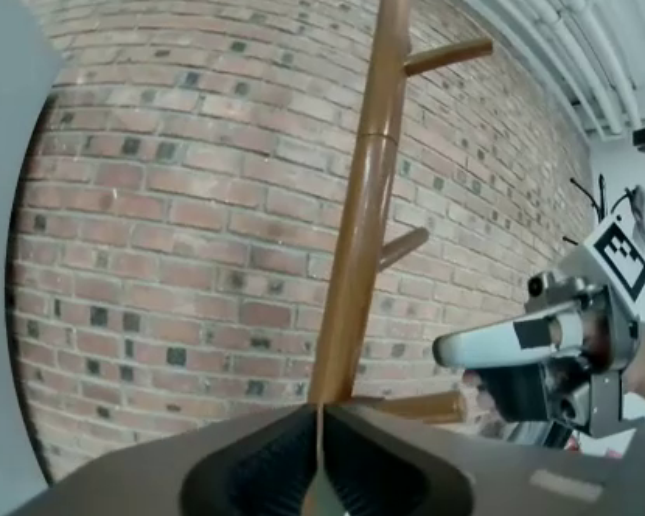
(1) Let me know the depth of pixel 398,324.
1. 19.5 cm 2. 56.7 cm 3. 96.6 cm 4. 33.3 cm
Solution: 2
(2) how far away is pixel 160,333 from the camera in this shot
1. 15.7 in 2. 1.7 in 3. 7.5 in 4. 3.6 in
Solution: 1
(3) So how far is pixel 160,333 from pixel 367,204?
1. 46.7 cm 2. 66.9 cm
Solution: 1
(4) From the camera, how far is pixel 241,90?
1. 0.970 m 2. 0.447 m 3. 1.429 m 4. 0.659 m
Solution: 2
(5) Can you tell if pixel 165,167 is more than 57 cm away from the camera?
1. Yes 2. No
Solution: 2
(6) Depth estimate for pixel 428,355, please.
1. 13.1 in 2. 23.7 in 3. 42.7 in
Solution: 2
